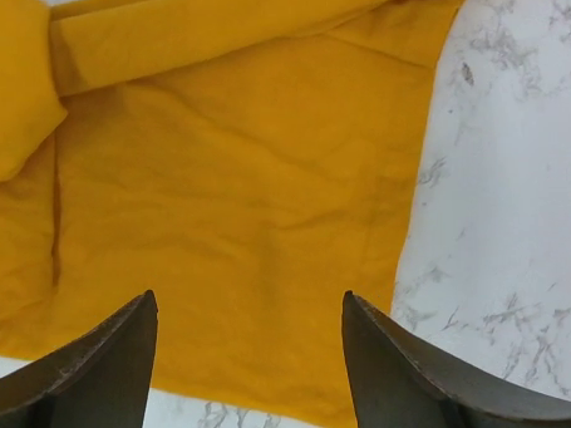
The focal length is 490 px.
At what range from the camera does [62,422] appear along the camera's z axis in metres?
0.072

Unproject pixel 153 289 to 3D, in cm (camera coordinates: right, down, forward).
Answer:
(-7.4, 4.2, 26.9)

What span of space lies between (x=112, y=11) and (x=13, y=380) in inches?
7.99

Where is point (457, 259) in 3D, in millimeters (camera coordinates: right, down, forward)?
(100, 27, 291)

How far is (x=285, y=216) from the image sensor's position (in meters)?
0.281

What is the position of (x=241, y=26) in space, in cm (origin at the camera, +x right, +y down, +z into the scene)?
(-2.2, -9.3, 24.8)

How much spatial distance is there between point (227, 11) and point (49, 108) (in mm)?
98

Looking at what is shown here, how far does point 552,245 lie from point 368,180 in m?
0.117

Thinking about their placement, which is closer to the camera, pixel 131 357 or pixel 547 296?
pixel 131 357

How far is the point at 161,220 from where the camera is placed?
27.3 centimetres

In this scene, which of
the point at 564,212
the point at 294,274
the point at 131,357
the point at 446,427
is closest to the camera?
the point at 446,427

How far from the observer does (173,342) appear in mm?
268

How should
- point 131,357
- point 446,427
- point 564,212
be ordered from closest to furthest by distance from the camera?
point 446,427
point 131,357
point 564,212

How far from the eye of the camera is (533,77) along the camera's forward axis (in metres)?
0.305

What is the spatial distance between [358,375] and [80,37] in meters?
0.202

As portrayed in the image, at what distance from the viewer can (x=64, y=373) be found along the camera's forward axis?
0.277 feet

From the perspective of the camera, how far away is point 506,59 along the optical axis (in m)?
0.304

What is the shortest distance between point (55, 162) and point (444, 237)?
226mm

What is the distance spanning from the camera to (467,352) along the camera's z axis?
287 mm

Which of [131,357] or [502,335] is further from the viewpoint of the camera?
[502,335]

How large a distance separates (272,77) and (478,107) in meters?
0.123

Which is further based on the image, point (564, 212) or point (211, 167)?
point (564, 212)

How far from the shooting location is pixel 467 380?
8.4cm
